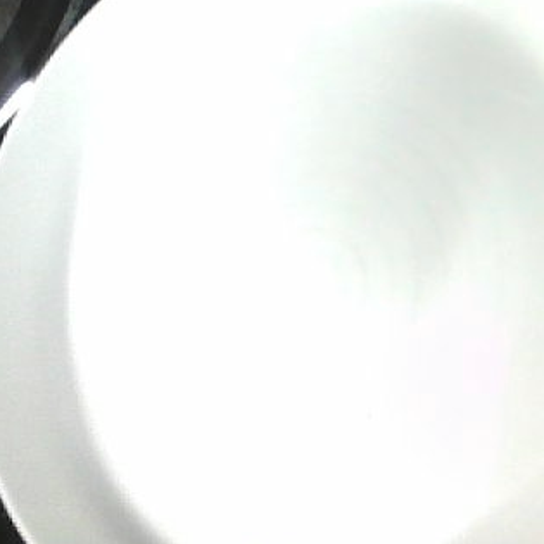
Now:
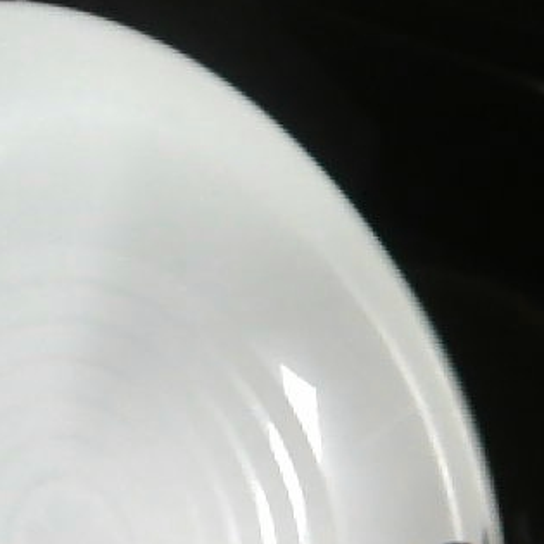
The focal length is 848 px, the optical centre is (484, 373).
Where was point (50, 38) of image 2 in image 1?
out of view
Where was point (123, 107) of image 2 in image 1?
out of view
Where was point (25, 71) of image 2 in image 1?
out of view
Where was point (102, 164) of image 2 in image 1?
out of view
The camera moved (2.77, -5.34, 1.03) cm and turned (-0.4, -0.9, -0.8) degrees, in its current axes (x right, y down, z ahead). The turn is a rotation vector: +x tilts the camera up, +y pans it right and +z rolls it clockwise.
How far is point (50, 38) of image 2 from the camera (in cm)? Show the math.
Match in image 1: out of view, so can't triangulate
Depth by eye ~ 13.8 cm
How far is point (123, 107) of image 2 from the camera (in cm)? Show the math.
Match in image 1: out of view, so can't triangulate
Depth by eye ~ 14.0 cm
